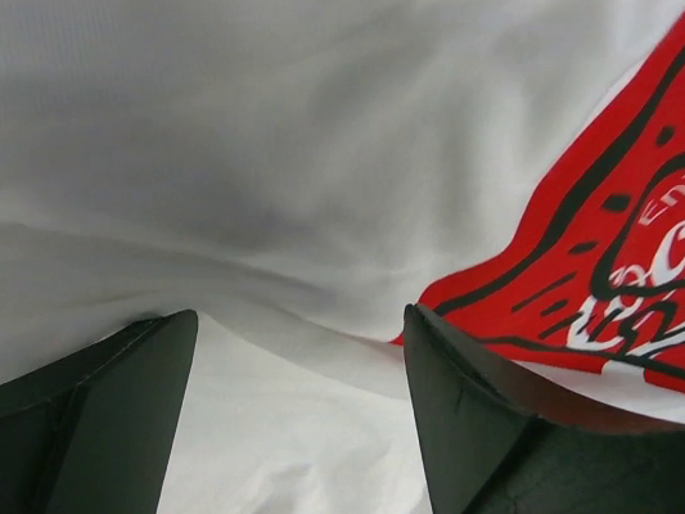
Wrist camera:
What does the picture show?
A gripper's two dark fingers are over rumpled white cloth that has a red, black and white print on it.
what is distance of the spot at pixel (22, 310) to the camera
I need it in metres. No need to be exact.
About 0.12 m
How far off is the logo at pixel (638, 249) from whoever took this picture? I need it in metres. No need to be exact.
About 0.20 m
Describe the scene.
White fabric with soft folds and shadows fills most of the view. At the right is part of a red print with black lines and white lettering. Two dark gripper fingers reach in from the bottom edge.
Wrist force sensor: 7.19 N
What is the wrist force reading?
7.19 N
